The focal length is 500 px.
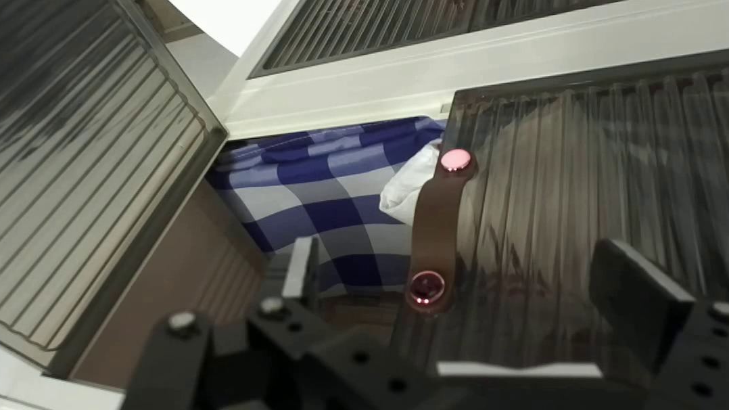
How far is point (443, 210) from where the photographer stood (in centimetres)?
22.9

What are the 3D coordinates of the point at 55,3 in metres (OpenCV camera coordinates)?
(-0.178, -0.116, 0.283)

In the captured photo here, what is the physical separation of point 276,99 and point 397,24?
0.110m

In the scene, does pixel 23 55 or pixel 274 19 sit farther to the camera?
pixel 274 19

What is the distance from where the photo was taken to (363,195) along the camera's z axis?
1.289 ft

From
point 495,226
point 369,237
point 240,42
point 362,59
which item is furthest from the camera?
point 240,42

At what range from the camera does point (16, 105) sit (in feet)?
0.873

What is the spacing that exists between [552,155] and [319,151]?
17.6 centimetres

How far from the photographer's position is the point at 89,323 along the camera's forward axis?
293 millimetres

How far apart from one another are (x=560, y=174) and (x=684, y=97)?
6.6cm

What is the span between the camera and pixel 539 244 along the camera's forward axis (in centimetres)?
21.1

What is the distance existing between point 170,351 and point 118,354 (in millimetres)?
268

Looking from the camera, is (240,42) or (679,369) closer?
(679,369)

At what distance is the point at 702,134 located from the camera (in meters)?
0.213

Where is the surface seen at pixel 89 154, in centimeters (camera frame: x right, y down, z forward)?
(-16.9, -3.1, 30.3)

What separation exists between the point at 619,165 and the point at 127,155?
0.289 m

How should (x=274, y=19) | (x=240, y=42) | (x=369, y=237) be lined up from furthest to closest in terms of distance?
1. (x=240, y=42)
2. (x=274, y=19)
3. (x=369, y=237)

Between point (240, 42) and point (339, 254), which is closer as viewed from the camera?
point (339, 254)

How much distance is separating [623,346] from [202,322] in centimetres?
14.2

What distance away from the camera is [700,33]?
244 mm

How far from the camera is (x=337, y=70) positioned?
368 millimetres

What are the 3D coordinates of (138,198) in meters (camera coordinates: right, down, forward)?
(-0.152, -0.004, 0.333)

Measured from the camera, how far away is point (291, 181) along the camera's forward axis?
0.387 meters
